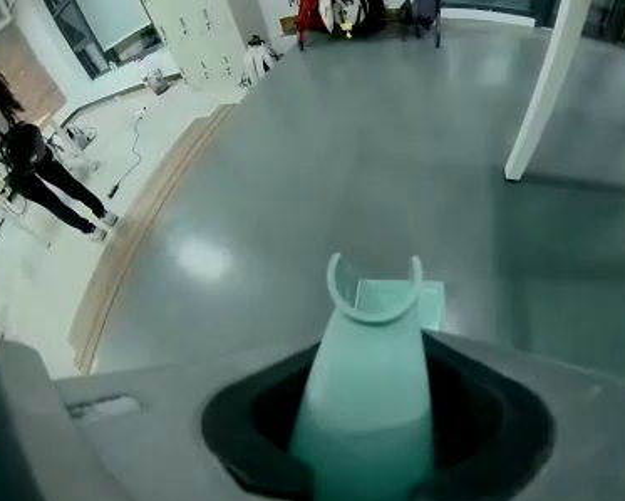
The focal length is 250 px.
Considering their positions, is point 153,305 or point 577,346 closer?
point 577,346

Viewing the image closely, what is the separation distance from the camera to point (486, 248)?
658 millimetres

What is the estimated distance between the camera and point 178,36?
178.4 centimetres

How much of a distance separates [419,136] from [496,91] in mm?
589

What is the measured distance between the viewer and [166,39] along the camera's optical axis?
183.6cm

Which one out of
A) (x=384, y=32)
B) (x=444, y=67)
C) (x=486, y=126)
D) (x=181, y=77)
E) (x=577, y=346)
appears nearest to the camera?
(x=577, y=346)

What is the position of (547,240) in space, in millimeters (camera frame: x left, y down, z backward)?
(-738, -1, -590)

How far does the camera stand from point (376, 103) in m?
1.082

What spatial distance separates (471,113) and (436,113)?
17.1 centimetres

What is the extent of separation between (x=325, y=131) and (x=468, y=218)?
743 millimetres

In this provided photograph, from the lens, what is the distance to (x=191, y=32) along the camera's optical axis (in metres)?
1.734

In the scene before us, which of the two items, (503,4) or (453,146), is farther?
(503,4)

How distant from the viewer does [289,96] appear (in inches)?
51.89

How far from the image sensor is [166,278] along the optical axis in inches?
40.40

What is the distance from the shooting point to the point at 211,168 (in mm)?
1222

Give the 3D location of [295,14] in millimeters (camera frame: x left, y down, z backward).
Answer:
(288, -2091, -1735)

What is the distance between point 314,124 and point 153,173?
4.168 feet

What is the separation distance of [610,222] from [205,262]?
1533 millimetres

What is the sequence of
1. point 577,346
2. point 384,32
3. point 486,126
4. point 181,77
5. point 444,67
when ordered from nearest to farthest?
point 577,346 < point 486,126 < point 444,67 < point 384,32 < point 181,77

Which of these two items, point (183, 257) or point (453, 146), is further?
point (183, 257)

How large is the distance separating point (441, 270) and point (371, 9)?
197.9 centimetres

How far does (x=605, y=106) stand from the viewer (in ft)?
2.086

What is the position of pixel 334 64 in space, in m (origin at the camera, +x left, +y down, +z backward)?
(-0.084, -1.195, -1.372)
